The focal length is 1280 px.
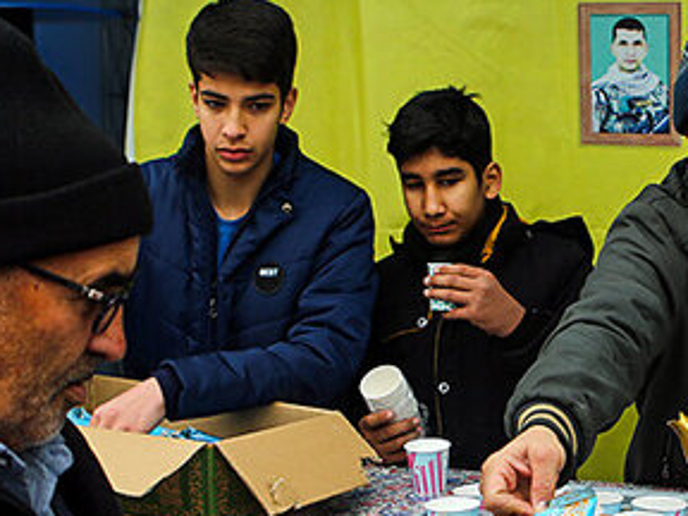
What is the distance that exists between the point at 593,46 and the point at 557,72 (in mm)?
155

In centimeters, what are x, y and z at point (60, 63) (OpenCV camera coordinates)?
(-106, -73, 516)

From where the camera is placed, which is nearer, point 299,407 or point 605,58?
point 299,407

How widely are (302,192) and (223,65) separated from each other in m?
0.40

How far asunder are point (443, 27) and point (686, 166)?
5.47 feet

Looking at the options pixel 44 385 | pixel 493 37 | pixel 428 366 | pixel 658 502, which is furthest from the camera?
pixel 493 37

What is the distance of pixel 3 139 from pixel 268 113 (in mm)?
2133

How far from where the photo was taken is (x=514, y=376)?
3.75 metres

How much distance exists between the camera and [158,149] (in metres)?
5.18

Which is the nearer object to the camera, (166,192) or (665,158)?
(166,192)

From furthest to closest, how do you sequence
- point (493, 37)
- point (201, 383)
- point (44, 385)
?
1. point (493, 37)
2. point (201, 383)
3. point (44, 385)

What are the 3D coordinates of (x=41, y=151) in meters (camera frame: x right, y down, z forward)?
(-0.33, -0.11, 1.48)

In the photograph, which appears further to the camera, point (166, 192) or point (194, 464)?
point (166, 192)

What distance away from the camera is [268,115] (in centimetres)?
357

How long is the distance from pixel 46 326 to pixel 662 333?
1.83 metres

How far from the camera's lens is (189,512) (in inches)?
113

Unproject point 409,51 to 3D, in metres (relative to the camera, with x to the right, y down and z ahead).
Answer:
(0.24, -0.75, 4.76)

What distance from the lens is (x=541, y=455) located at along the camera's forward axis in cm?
230

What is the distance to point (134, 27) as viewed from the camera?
18.1 ft

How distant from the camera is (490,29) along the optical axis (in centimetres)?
461

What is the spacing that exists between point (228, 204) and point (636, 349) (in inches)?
52.1

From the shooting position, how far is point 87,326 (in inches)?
61.2

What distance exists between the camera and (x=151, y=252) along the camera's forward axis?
3.62 m
